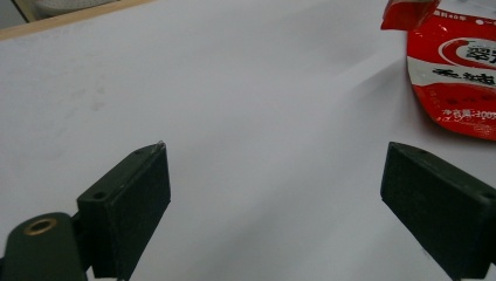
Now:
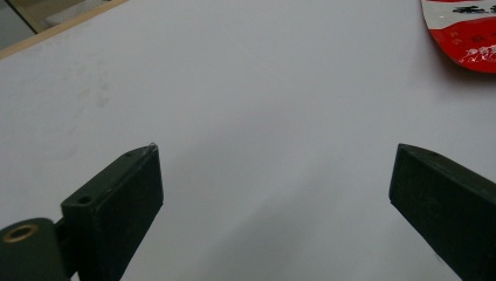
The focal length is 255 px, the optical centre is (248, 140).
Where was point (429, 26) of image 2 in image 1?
[413, 81]
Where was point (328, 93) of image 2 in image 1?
[319, 129]
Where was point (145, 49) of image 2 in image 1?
[147, 59]
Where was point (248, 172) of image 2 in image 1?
[238, 197]
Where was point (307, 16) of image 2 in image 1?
[305, 53]
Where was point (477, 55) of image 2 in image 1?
[451, 116]
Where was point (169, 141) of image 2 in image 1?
hidden
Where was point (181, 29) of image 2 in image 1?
[185, 45]
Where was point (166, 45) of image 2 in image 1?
[168, 57]
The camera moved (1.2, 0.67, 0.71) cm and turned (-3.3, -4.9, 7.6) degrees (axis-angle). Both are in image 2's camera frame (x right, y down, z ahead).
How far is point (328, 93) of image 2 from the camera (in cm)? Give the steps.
Match in image 1: (319, 129)
Lens distortion: small
With the camera's turn undone = (319, 129) rotated by (3.3, 4.9, -7.6) degrees = (340, 103)
Disparity in x = 340 - 328 = 12 px
Pixels from centre = 340 - 248 = 92 px
Depth = (focal length * move right - pixels from centre * move ahead) / disparity = (255 * 1.2 - 92 * 0.71) / 12 = (306 - 65.32) / 12 = 240.68 / 12 = 20.1 cm
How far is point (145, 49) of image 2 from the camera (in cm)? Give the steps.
Match in image 1: (147, 59)
Lens distortion: small
With the camera's turn undone = (147, 59) rotated by (3.3, 4.9, -7.6) degrees = (159, 58)
Disparity in x = 159 - 145 = 14 px
Pixels from centre = 159 - 248 = -89 px
Depth = (focal length * move right - pixels from centre * move ahead) / disparity = (255 * 1.2 - (-89) * 0.71) / 14 = (306 - (-63.19)) / 14 = 369.19 / 14 = 26.4 cm
